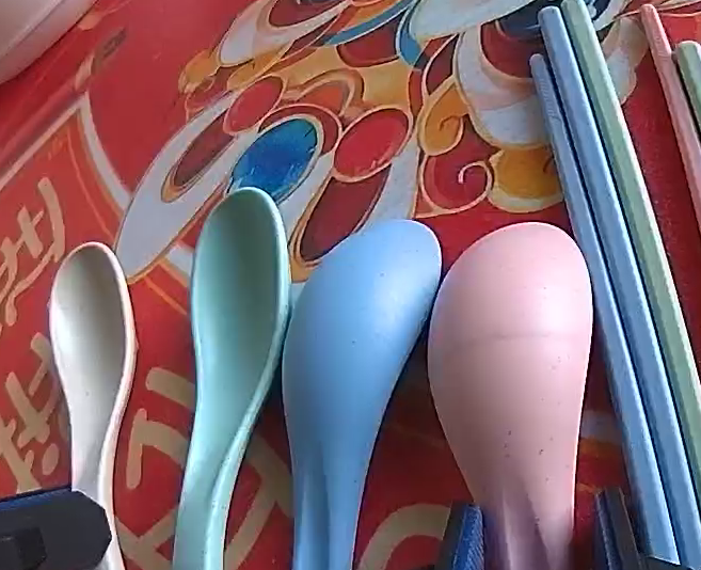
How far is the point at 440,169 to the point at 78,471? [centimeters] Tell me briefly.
Roughly 13 centimeters.
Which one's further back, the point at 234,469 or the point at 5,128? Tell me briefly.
The farther one is the point at 5,128.
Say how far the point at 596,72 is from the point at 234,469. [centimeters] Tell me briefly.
About 14 centimeters.
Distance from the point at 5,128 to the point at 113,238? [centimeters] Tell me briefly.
It comes to 22 centimeters.
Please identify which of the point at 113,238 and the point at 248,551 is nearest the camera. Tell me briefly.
The point at 248,551 is closer.
